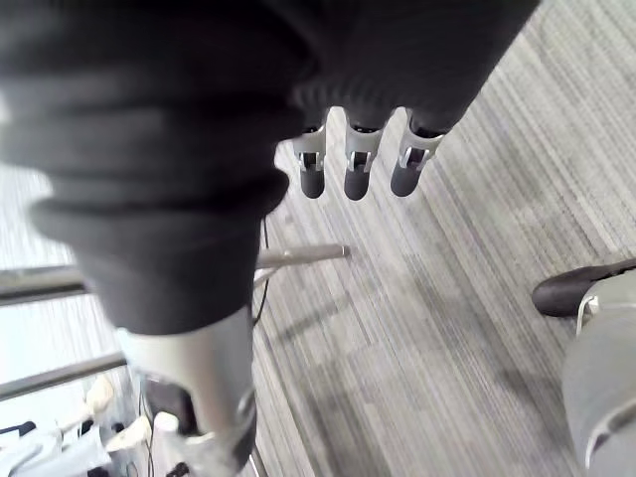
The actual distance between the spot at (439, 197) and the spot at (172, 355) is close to 24 inches.
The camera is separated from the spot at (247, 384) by 4 inches.
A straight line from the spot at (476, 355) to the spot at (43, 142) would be 27 inches long.
